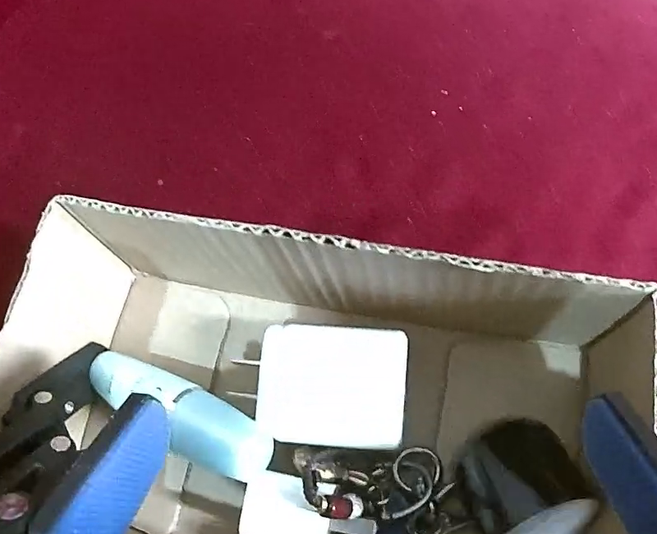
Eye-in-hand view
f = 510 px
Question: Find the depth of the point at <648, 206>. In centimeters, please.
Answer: Around 19.3 cm.

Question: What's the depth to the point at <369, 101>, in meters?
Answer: Roughly 0.239 m.

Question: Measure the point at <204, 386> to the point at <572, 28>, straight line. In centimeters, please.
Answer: Around 26.4 cm.

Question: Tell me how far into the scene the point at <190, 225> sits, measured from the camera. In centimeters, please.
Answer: I'd estimate 15.7 cm.

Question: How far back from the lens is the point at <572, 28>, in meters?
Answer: Maybe 0.237 m.

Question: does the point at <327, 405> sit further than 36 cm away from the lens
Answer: no

